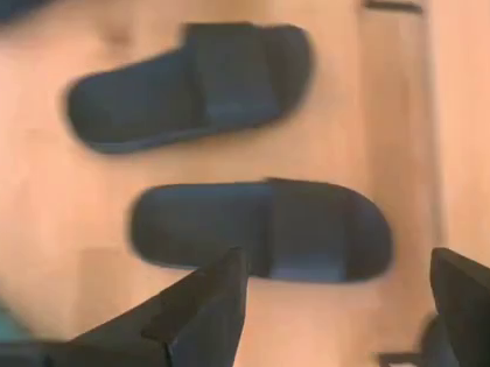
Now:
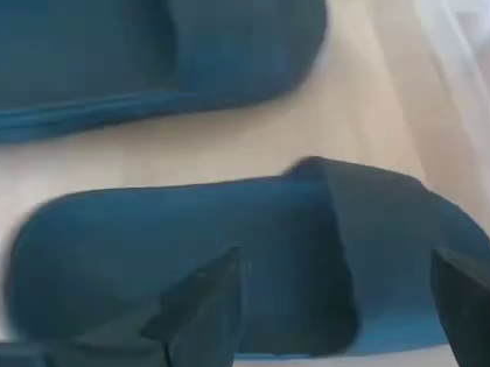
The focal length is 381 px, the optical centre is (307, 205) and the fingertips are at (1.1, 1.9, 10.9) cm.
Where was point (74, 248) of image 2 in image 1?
[158, 218]
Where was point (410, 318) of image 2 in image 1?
[315, 265]
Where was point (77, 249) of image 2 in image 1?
[159, 219]
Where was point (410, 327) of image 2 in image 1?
[314, 271]
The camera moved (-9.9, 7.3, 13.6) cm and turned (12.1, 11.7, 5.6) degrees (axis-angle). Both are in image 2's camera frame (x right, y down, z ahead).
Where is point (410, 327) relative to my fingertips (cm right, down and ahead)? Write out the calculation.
Match in image 1: (314, 271)
Lens distortion: small
With the camera's turn undone = (314, 271) rotated by (-12.1, -11.7, -5.6) degrees = (244, 363)
Disparity in x = 244 − 410 = -166 px
Pixels from centre = 244 − 307 = -63 px
Depth = (focal length × move right − pixels from centre × move ahead) / disparity = (381 × (-9.9) − (-63) × 13.6) / (-166) = (-3771.9 − (-856.8)) / (-166) = -2915.1 / (-166) = 17.6 cm
Right of the camera = (x − centre x) × depth / focal length = (410 − 307) × 17.6 / 381 = 4.8 cm
Down from the camera = (y − centre y) × depth / focal length = (327 − 205) × 17.6 / 381 = 5.6 cm
Offset = (right, down, depth) − fingertips = (4.8, 5.6, 17.6) − (1.1, 1.9, 10.9) = (3.7, 3.7, 6.7) cm
Between the fingers? no
